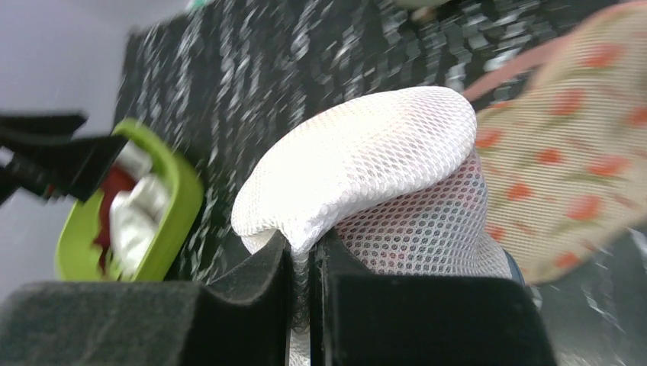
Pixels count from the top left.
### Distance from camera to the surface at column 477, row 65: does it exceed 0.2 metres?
Yes.

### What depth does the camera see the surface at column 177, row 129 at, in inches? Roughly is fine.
27 inches.

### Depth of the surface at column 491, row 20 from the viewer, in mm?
400 millimetres.

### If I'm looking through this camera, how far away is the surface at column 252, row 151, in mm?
563 millimetres.

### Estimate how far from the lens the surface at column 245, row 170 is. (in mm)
565 millimetres.

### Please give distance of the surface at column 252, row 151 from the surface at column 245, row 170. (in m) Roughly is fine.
0.04 metres.

